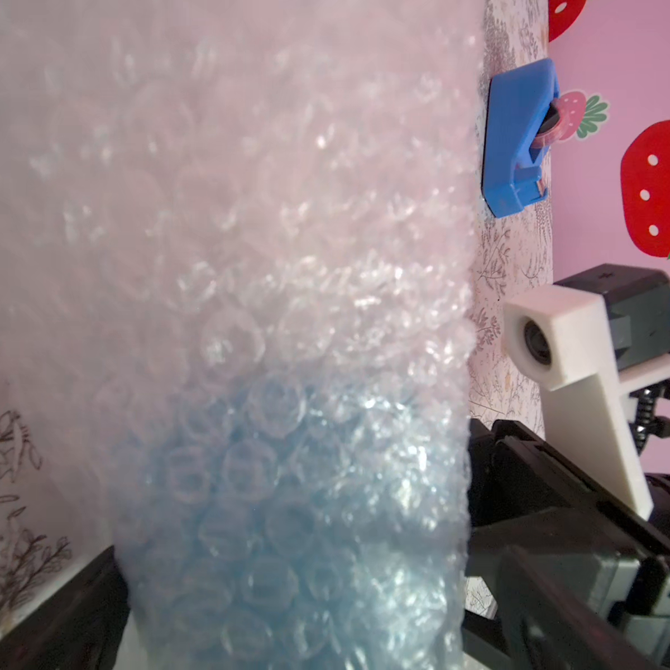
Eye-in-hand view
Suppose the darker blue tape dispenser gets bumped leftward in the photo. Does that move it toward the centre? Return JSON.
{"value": "yes"}

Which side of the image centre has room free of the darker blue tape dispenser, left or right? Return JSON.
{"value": "left"}

